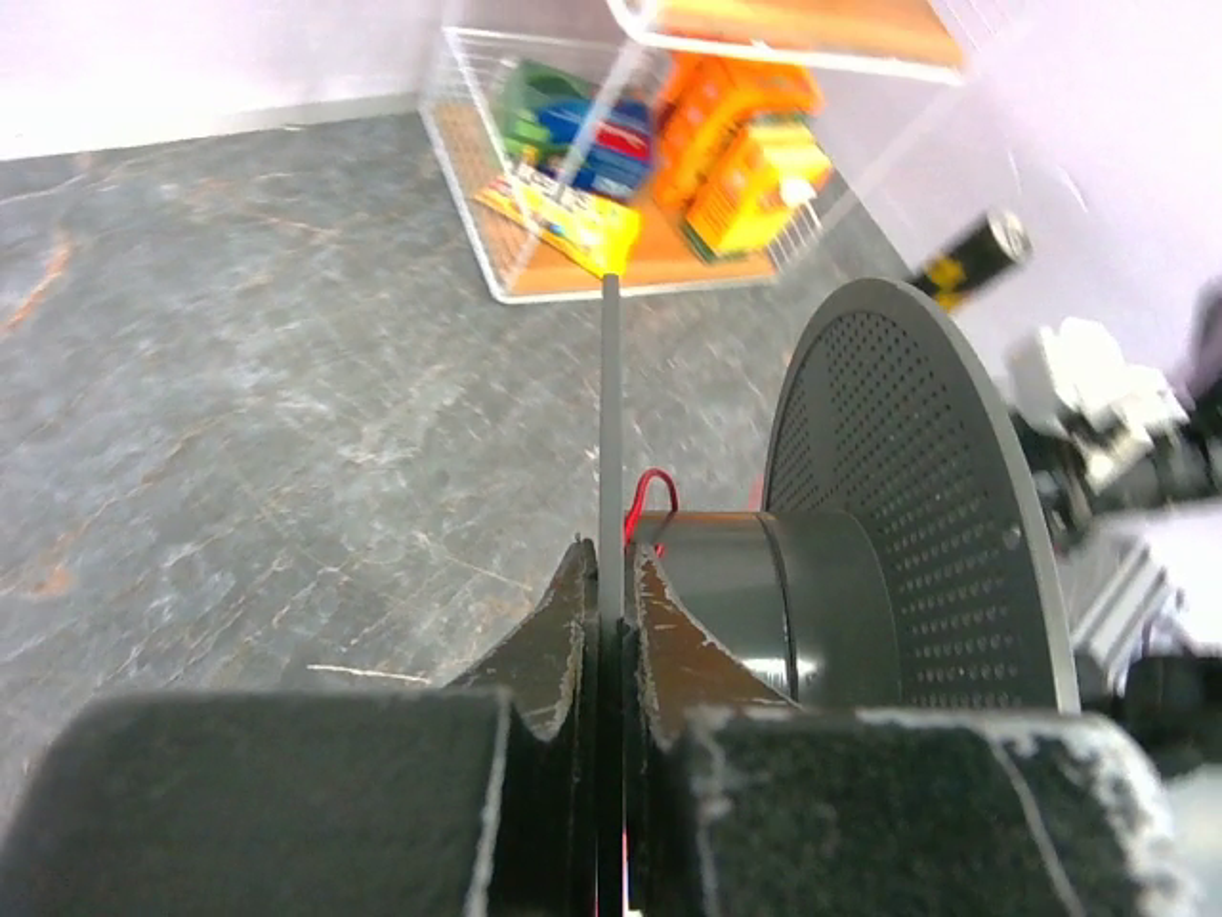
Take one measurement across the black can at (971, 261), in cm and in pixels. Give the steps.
Physical size: about 4.9 cm
Edges: (955, 241), (988, 281)
Size in pixels = sqrt((988 - 955)^2 + (281 - 241)^2) = 52 px
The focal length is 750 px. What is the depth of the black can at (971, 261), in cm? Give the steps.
Depth = focal length * physical size / size in pixels = 750 * 4.9 / 52 = 70.7 cm
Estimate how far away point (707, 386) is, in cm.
64.5
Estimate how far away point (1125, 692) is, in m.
0.590
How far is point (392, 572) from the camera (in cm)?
46.3
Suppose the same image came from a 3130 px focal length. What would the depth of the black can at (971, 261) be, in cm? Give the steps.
Depth = focal length * physical size / size in pixels = 3130 * 4.9 / 52 = 294.9 cm
